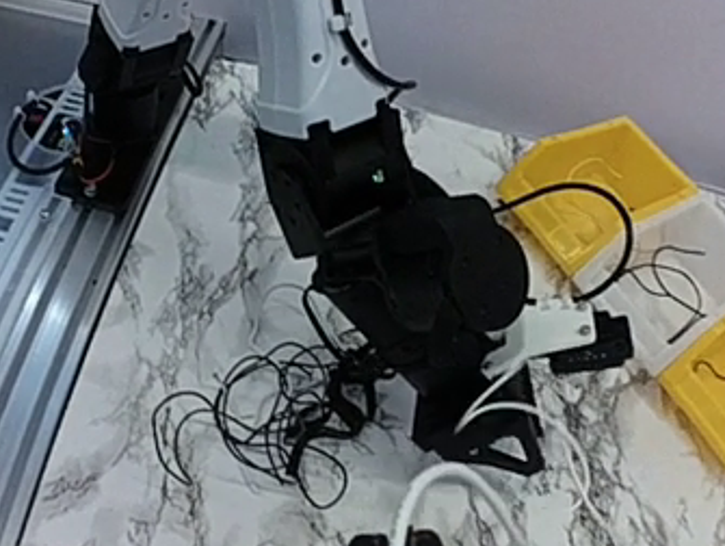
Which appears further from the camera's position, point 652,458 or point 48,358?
point 652,458

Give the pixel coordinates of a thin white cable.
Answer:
(462,477)

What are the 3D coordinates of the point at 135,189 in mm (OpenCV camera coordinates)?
(-204, -72, 645)

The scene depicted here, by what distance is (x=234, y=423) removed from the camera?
0.530 m

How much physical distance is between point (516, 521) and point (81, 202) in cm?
44.2

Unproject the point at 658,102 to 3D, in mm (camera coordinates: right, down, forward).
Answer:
(367, -205, 855)

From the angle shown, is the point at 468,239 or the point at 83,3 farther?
the point at 83,3

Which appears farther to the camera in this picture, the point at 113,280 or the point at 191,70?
the point at 191,70

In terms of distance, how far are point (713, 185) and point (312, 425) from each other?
706 mm

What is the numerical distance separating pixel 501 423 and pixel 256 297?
0.784 feet

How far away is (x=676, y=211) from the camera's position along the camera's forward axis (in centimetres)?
68.5

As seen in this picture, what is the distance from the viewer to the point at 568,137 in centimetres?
71.7

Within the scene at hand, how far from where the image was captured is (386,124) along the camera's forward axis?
16.67 inches

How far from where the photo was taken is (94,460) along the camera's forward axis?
484mm

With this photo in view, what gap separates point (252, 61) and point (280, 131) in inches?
19.00

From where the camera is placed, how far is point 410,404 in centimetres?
57.5

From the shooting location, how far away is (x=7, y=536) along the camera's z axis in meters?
0.436

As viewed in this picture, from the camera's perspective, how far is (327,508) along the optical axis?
0.496 m
